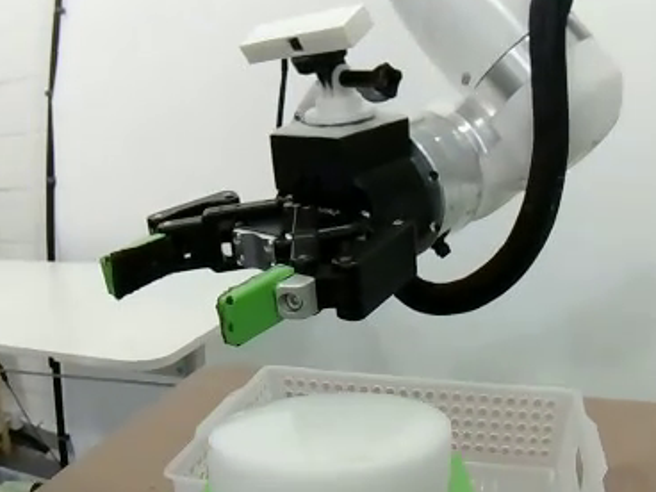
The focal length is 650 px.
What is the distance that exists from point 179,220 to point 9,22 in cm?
212.1

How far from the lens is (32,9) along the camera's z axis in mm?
1973

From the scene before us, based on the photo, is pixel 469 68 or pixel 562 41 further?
pixel 469 68

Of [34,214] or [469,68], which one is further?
[34,214]

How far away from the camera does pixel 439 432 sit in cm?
12.1

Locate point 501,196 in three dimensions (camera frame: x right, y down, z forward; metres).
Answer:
(0.117, -0.034, 0.425)

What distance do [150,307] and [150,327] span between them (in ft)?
0.41

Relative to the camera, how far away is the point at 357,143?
1.109ft

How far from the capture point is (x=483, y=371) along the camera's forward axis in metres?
1.46

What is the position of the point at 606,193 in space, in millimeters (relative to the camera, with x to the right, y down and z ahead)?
(595, -122, 1294)

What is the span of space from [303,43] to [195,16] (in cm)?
150.5

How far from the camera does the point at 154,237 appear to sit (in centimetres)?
33.2

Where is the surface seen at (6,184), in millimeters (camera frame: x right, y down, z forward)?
(-1146, -243, 2115)

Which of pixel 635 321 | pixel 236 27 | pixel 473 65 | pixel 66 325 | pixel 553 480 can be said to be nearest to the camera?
pixel 473 65

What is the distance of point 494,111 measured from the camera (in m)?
0.39

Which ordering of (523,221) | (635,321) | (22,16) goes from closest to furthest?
(523,221)
(635,321)
(22,16)

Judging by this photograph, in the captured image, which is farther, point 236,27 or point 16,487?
point 16,487

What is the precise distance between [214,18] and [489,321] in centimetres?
106.0

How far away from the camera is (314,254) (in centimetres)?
29.0

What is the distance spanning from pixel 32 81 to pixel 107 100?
16.26 inches

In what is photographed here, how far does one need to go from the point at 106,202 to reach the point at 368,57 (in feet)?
3.06

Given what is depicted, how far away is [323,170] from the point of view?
0.34 m

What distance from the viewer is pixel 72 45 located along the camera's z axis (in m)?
1.85
